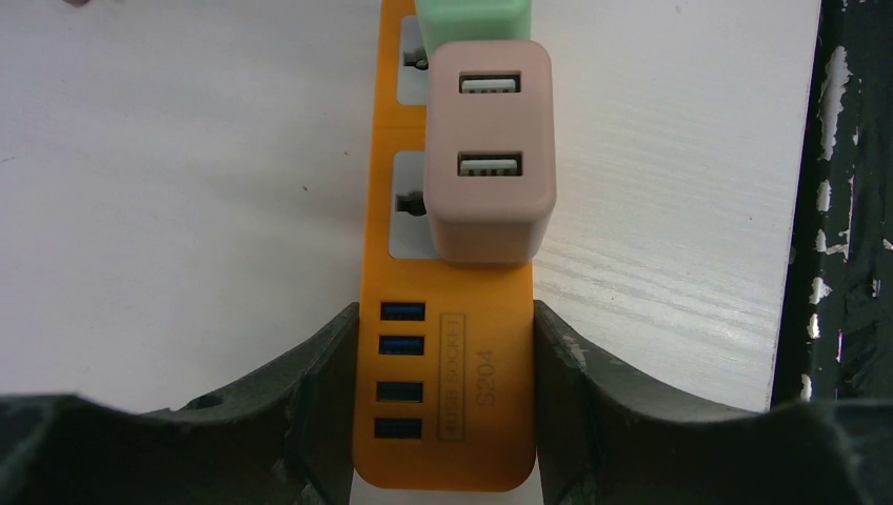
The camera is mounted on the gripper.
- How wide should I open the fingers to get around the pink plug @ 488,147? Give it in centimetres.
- 2.5 centimetres
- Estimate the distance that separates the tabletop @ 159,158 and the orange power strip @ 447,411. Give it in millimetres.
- 153 millimetres
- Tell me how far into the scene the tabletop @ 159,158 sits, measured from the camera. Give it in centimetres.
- 18.0 centimetres
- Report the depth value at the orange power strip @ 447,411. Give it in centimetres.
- 11.9 centimetres
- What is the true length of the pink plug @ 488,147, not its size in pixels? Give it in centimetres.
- 4.8 centimetres
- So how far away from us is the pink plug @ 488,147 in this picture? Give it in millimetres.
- 88 millimetres
